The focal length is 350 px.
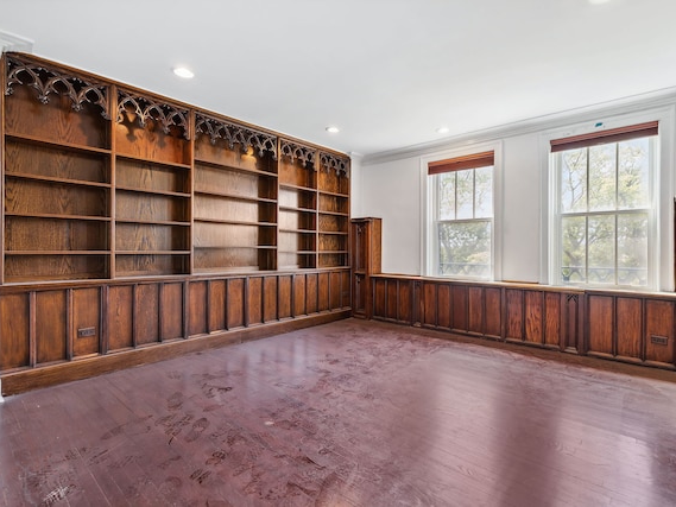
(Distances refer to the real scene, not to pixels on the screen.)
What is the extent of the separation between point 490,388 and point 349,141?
151 inches

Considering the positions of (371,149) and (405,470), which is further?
(371,149)

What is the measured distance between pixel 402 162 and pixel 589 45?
315 cm

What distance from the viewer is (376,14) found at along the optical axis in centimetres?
232

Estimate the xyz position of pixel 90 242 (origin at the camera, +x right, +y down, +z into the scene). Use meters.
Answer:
(-2.41, -0.11, 3.55)

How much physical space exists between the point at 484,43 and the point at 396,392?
2799mm

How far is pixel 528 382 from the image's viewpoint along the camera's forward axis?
2.99m

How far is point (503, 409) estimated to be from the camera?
2495 mm

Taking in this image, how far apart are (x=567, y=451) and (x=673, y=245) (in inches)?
110

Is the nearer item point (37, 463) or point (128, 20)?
point (37, 463)

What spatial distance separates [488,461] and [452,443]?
0.23 meters

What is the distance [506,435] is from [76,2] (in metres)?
3.85

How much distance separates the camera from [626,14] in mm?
2243

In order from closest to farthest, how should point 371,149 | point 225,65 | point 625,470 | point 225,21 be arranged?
1. point 625,470
2. point 225,21
3. point 225,65
4. point 371,149

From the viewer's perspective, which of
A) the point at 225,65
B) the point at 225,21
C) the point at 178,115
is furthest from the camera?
the point at 178,115

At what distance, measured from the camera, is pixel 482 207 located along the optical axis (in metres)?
4.79

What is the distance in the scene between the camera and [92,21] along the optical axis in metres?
2.51

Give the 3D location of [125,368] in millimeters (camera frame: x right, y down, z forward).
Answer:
(-2037, 1108, 3480)

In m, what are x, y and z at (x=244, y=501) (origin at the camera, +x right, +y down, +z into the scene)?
(-0.42, 1.13, 1.62)

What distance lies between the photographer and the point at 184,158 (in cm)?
414

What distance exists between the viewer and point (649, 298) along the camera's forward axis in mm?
3316

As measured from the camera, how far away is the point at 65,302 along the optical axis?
10.5ft

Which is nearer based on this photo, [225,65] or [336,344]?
[225,65]
